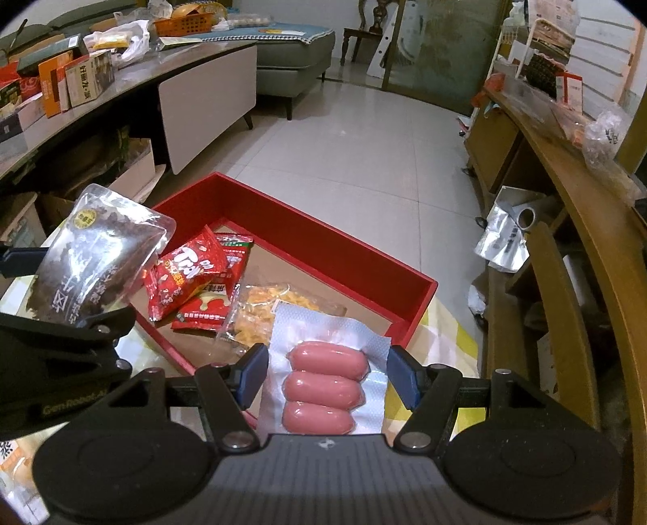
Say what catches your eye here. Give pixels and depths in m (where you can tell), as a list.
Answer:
- grey sofa (294,68): 1.011 m
- wooden cabinet (566,170): 0.407 m
- orange basket (184,22)

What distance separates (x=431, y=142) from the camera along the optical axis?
4.236ft

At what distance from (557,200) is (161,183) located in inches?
45.98

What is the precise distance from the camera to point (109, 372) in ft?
0.31

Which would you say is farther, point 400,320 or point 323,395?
point 400,320

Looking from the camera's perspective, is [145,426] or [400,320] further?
[400,320]

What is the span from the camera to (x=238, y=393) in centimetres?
9.4

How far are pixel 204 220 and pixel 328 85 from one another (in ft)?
6.25

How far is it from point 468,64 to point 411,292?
2.21m

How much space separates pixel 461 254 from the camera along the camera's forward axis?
796 mm

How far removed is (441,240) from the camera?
32.36 inches

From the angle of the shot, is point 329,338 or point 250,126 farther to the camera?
point 250,126

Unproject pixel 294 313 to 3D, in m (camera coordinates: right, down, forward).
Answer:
(-0.016, 0.016, 0.154)

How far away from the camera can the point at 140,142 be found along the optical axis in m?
0.56

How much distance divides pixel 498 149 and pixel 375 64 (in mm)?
1916

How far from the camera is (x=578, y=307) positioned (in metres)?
0.29

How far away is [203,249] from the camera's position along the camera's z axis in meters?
0.30

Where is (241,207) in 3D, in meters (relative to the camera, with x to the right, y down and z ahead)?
(-0.101, -0.087, 0.343)
